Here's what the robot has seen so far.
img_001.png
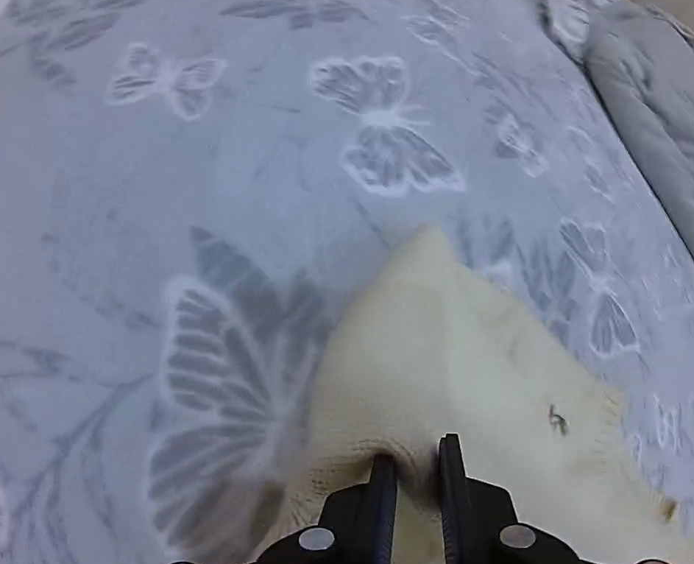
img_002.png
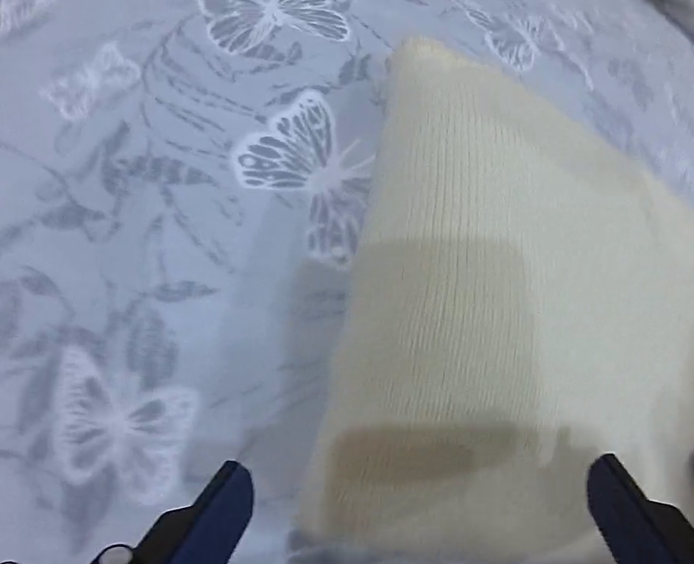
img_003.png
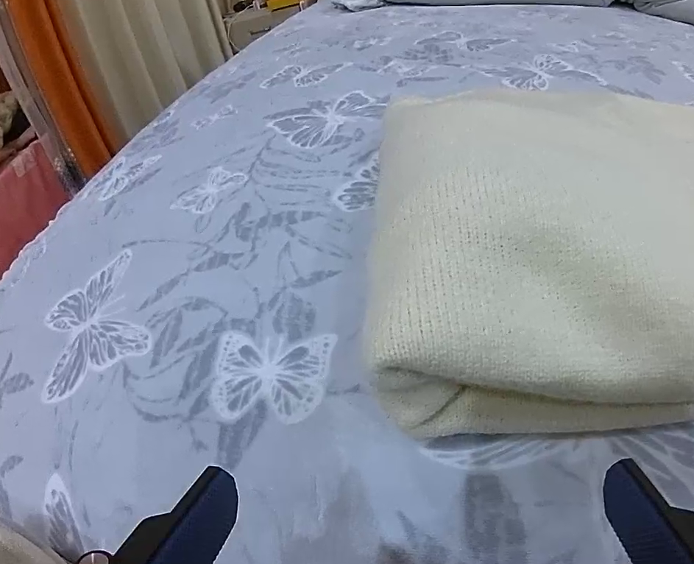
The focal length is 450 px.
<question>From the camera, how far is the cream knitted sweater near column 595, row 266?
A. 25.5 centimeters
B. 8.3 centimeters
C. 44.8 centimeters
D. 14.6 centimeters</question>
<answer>D</answer>
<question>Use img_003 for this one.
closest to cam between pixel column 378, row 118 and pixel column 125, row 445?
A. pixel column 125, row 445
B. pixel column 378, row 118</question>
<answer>A</answer>
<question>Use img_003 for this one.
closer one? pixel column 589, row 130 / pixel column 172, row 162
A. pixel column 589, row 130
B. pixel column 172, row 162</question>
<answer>A</answer>
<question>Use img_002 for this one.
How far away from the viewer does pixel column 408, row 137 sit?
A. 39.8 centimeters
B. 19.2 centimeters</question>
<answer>B</answer>
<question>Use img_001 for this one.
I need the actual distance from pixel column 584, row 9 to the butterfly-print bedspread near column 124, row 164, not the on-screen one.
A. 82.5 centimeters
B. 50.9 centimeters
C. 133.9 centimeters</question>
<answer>A</answer>
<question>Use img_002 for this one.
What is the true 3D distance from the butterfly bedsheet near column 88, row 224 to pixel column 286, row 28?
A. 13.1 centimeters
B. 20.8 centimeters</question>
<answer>B</answer>
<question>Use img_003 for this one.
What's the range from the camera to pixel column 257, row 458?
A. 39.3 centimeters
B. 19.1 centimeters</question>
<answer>B</answer>
